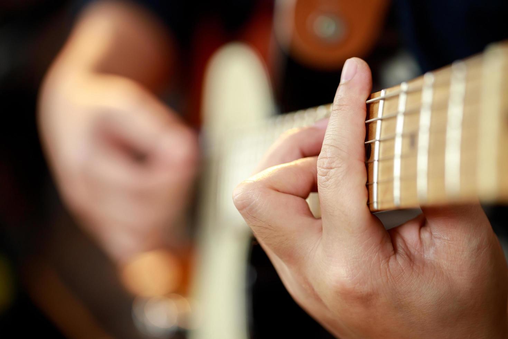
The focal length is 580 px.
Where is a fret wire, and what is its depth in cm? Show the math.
Pixel: (454, 128)
Opposite edges: (450, 193), (459, 61)
Apparent span = sqrt((459 - 450)^2 + (193 - 61)^2) = 132 px
Real span ≈ 4.4 cm
Depth = focal length * real span / apparent span = 580 * 4.4 / 132 = 19.3 cm
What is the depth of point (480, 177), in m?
0.184
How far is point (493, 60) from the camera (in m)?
0.184
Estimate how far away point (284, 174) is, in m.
0.238
